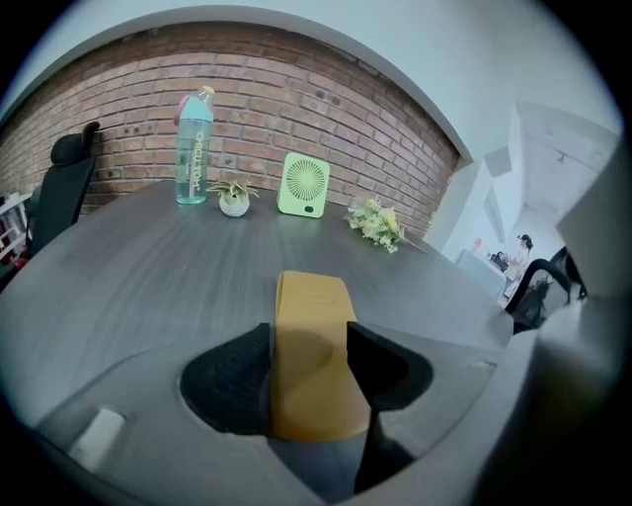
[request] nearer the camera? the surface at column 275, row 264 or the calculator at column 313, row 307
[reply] The calculator at column 313, row 307
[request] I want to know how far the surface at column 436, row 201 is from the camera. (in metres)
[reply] Approx. 0.925 metres
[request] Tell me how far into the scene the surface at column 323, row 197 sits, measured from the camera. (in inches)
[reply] Approx. 16.6 inches
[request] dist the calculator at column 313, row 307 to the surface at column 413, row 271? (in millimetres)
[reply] Approx. 304 millimetres
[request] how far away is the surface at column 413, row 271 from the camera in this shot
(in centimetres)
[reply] Approx. 31.4 centimetres
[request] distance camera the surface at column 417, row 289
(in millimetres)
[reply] Approx. 252 millimetres
